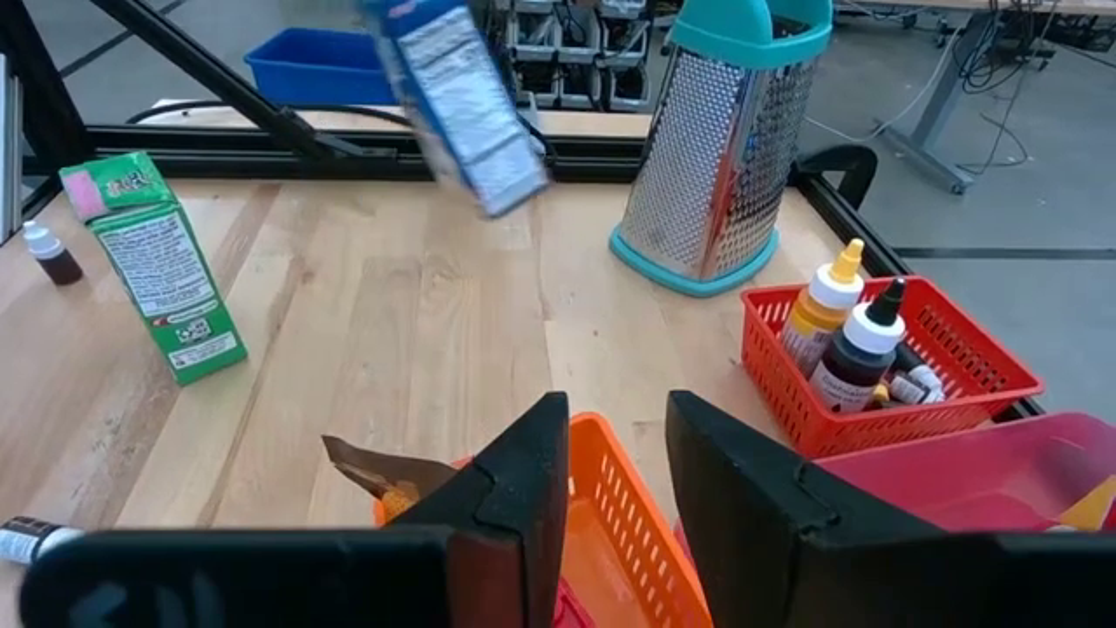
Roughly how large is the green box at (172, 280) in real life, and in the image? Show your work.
Real span ≈ 13.5 cm
Edge pixels: (100, 161), (224, 367)
Apparent span = √((224 - 100)² + (367 - 161)²) = 240 px
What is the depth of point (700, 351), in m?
0.416
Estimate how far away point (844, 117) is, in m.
2.957
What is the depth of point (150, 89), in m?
2.553
